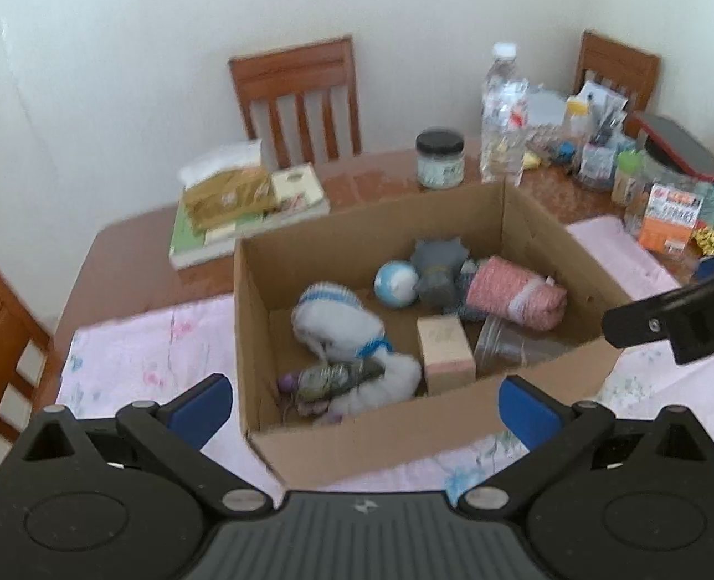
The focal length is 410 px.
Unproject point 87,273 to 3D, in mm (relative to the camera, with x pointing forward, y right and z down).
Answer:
(564, -435, -24)

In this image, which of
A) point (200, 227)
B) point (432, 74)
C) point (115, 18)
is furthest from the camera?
point (432, 74)

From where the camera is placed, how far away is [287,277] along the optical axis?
423mm

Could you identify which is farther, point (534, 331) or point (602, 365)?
point (534, 331)

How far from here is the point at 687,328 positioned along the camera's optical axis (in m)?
0.111

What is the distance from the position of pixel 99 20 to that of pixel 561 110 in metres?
1.471

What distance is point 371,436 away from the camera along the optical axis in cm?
24.9

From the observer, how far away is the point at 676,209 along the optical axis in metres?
0.384

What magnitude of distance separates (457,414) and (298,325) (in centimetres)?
17.7

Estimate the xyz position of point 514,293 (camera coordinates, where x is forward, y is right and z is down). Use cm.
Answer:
(32.9, 13.2, 0.4)

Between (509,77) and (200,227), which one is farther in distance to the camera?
(200,227)

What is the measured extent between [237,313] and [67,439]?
23.3cm

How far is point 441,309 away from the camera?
0.417 meters

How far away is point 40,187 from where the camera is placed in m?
1.154

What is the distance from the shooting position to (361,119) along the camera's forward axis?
1.304 m

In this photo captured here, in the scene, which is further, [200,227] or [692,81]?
[692,81]

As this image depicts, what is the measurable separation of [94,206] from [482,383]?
150.5 cm

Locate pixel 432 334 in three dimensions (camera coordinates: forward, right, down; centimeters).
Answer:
(36.4, 6.8, 4.0)

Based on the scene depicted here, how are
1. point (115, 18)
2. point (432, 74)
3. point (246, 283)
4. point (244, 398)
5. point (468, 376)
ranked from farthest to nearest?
point (432, 74)
point (115, 18)
point (246, 283)
point (468, 376)
point (244, 398)

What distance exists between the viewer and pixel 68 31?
85.9 centimetres

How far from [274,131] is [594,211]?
1.012 metres

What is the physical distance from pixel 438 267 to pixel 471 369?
0.373ft

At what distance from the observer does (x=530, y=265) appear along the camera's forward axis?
0.408m
